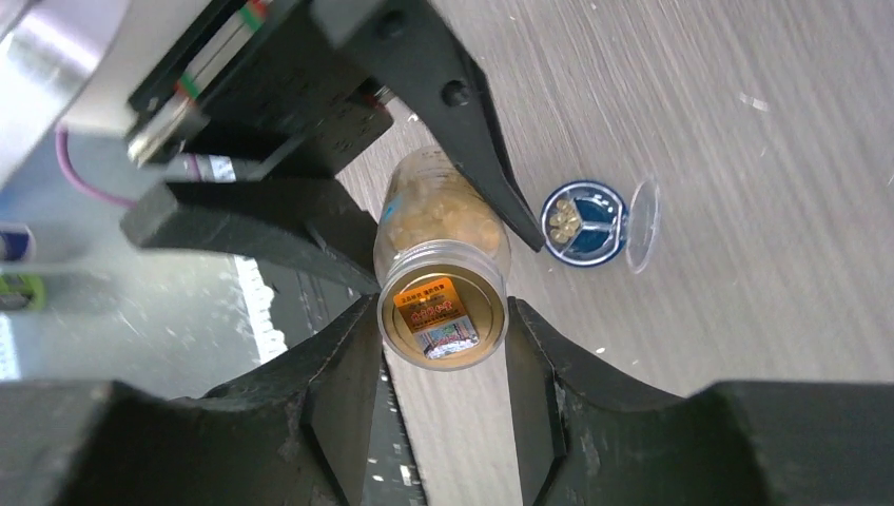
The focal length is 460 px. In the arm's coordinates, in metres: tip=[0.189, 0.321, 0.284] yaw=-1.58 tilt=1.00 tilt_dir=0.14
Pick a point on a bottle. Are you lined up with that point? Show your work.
Bottle: pixel (442, 257)
Where the gripper would land if lowered straight down: (440, 306)
Error right in the image: about 0.005 m
Error up in the image: about 0.014 m
Image right, in the arm's axes = (cos(yaw), sin(yaw)) = (cos(-1.58), sin(-1.58)) = (-0.009, -1.000)
Image up, in the arm's axes = (-sin(yaw), cos(yaw)) = (1.000, -0.009)
Move = error right * image right + error up * image up = 0.005 * (-0.009, -1.000) + 0.014 * (1.000, -0.009) = (0.014, -0.005) m
New position = tip + move = (0.189, 0.321) + (0.014, -0.005) = (0.203, 0.316) m
Distance to move = sqrt(0.014^2 + (-0.005)^2) = 0.015 m
Lined up (within 0.02 m)? 0.015 < 0.02, so yes
